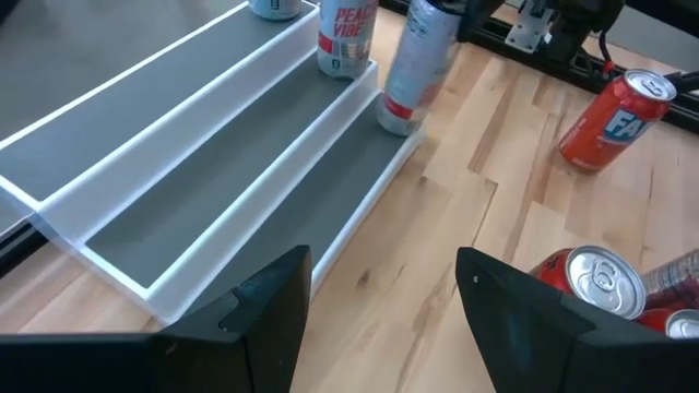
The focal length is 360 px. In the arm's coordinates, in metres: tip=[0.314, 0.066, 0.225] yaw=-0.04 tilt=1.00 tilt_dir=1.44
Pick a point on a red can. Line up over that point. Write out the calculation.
Red can: at (629, 105)
Spot straight below the gripper: (330, 387)
Error right in the picture ≈ 0.308 m
Error up in the picture ≈ 0.259 m
Picture right, in the arm's axes = (cos(yaw), sin(yaw)) = (cos(-0.04), sin(-0.04)) = (0.999, -0.040)
Picture up, in the arm's axes = (-sin(yaw), cos(yaw)) = (0.040, 0.999)
Move = error right × picture right + error up × picture up = 0.308 × (0.999, -0.040) + 0.259 × (0.040, 0.999) = (0.318, 0.246) m
Target = tip + move = (0.314, 0.066) + (0.318, 0.246) = (0.632, 0.312) m
Length of the move = √(0.318² + 0.246²) = 0.402 m
Lined up to begin with (within 0.02 m)? 0.402 ≥ 0.02, so no
